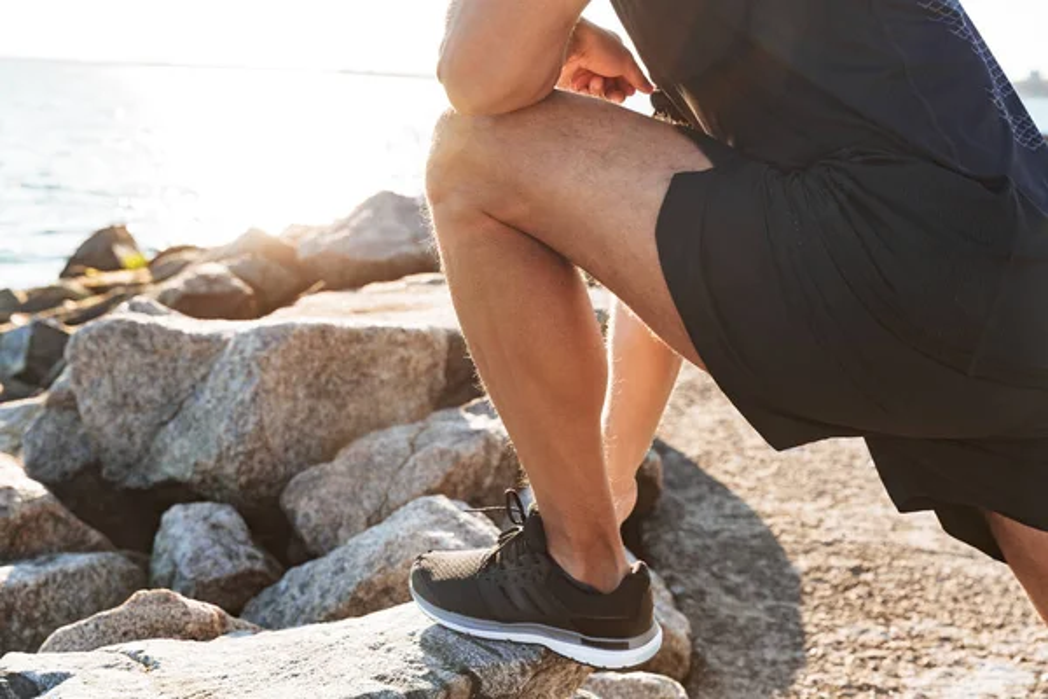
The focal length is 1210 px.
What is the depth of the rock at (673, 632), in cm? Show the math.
Edge pixels: (653, 569), (645, 671)
Physical size ~ 30.7 cm
Apparent size = sqrt((653 - 645)**2 + (671 - 569)**2) = 102 px
Depth = focal length * physical size / apparent size = 1210 * 30.7 / 102 = 364.2 cm
